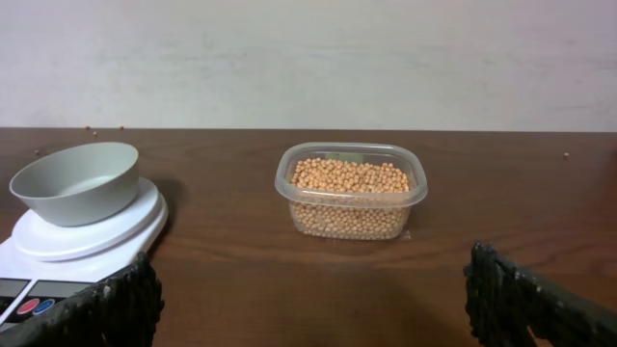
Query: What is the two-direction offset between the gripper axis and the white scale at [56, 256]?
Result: 23.8 cm to the left, 12.5 cm down
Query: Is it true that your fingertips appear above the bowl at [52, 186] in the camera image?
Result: no
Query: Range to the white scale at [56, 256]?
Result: roughly 29.4 cm
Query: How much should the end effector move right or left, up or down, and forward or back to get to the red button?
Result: 24.0 cm to the left, 14.5 cm down, 12.0 cm forward
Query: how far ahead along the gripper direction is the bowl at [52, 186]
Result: roughly 24.7 cm
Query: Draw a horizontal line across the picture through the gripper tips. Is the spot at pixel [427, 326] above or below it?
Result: below
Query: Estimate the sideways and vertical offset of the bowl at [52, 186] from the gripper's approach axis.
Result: 29.7 cm to the left, 9.4 cm down
